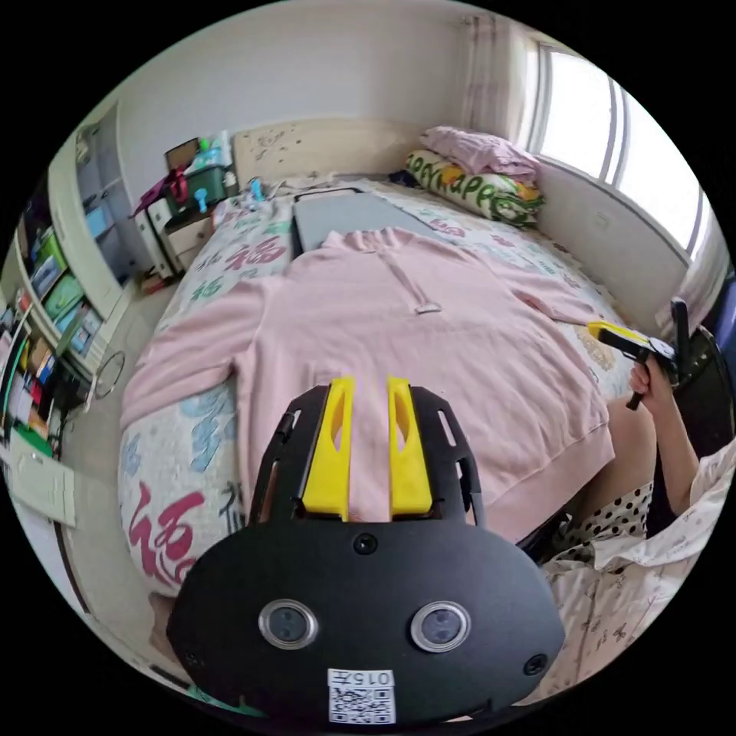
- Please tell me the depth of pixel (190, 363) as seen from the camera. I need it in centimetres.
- It's 36.9 cm away.
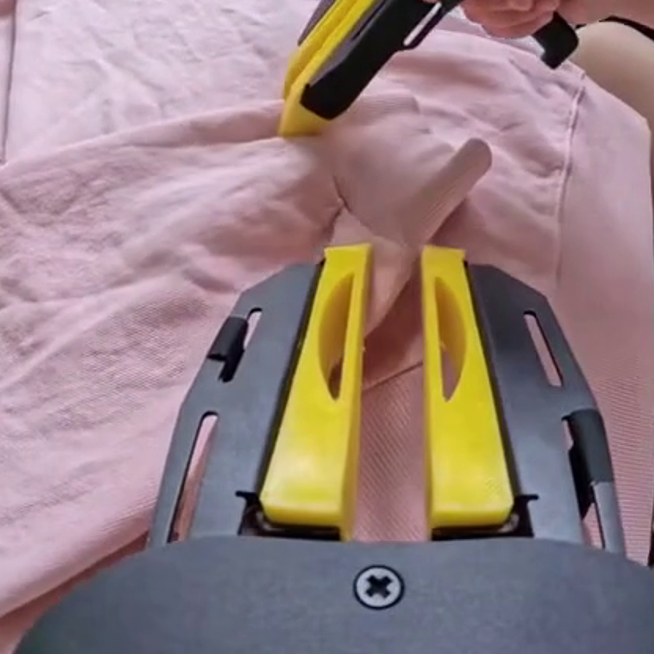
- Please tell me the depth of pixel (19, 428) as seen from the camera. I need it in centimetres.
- It's 20.9 cm away.
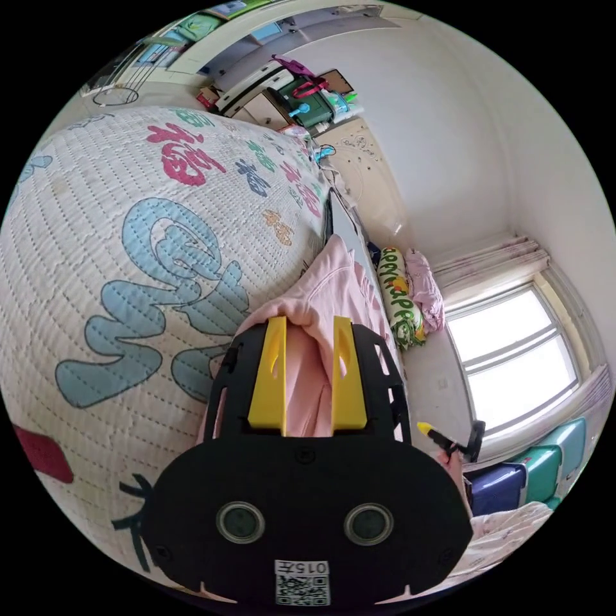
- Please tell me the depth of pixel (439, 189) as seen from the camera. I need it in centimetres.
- It's 162.6 cm away.
